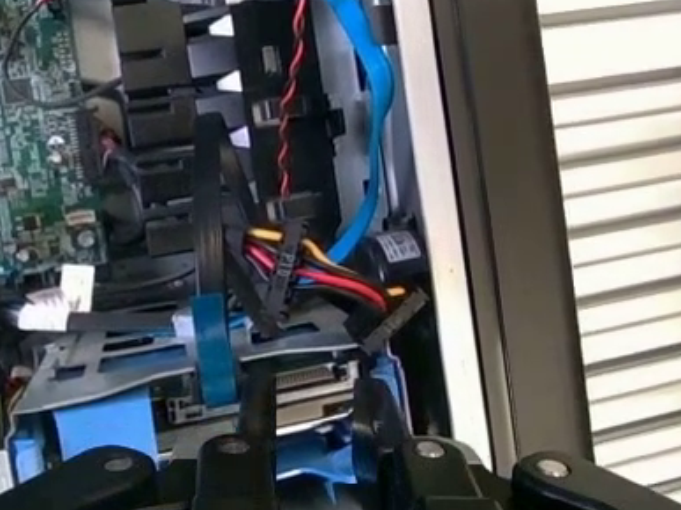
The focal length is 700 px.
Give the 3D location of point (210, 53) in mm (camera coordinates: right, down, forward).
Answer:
(-48, -75, 250)

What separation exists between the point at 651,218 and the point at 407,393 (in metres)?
0.27

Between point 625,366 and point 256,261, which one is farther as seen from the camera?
point 625,366

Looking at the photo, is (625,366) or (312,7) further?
(625,366)

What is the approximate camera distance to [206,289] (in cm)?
17.0

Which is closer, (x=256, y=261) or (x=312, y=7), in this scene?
(x=256, y=261)

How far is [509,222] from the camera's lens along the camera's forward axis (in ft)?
0.68

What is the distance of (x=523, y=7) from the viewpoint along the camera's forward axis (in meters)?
0.20

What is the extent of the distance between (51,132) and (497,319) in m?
0.22

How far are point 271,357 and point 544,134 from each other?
107 millimetres

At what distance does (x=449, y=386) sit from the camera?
0.686 ft

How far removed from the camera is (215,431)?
20.9 cm

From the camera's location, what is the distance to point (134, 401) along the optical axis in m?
0.20

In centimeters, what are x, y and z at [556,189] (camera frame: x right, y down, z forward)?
(6.4, -2.0, 21.4)

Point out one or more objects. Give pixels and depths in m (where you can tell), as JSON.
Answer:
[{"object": "disk", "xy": [314, 456], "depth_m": 0.241}, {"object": "flat blue cable", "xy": [380, 83]}]

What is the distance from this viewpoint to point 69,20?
0.31m

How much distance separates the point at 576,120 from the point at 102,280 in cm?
28.1

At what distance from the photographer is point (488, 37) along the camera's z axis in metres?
0.20
